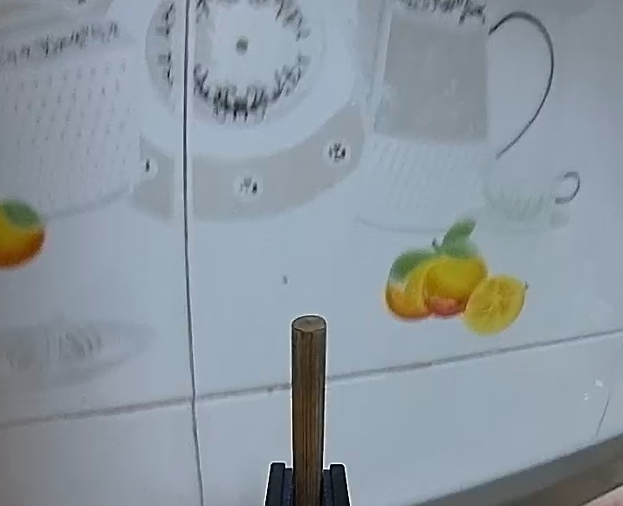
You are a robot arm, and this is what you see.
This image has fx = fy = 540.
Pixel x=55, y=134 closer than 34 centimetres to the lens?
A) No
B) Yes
B)

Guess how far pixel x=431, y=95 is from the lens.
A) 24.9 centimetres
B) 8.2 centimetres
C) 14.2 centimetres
A)

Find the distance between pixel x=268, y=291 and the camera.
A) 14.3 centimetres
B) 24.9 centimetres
B)

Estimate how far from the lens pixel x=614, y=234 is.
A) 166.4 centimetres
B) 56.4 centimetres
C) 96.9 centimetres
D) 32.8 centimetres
D)

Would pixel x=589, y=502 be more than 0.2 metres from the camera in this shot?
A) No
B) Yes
B)

